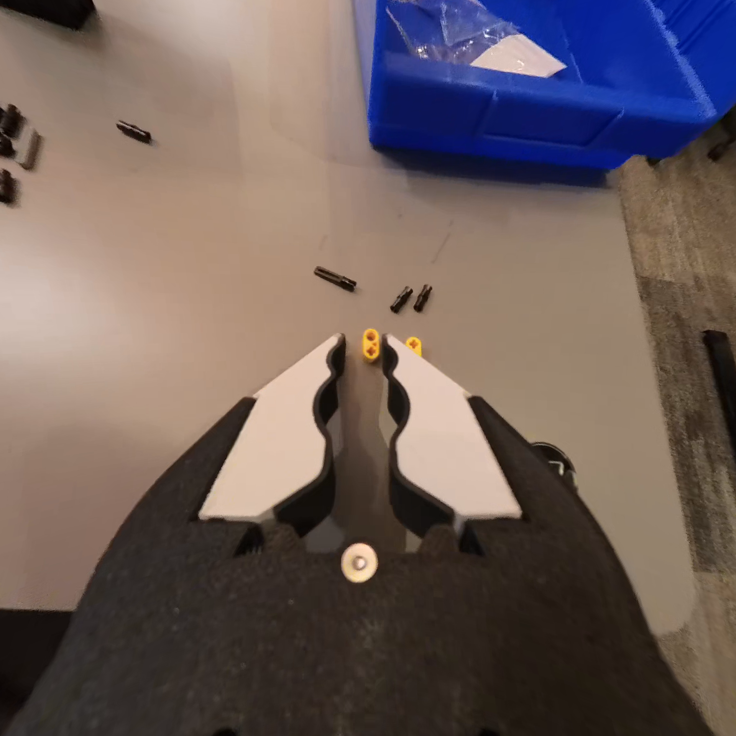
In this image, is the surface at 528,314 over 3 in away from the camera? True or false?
True.
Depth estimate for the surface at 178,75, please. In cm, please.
18.8
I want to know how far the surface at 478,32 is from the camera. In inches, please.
9.1
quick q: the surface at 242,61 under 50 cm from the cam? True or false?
True.
